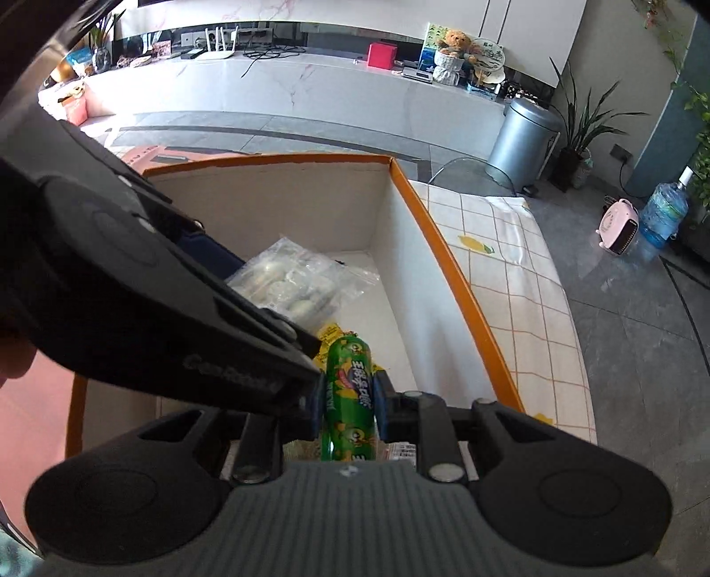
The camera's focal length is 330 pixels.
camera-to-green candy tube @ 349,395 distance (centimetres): 12
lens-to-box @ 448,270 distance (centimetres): 20
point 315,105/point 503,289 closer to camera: point 503,289
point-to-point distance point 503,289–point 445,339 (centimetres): 18
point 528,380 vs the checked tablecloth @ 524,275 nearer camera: point 528,380
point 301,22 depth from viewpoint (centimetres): 125
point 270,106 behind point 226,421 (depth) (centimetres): 132
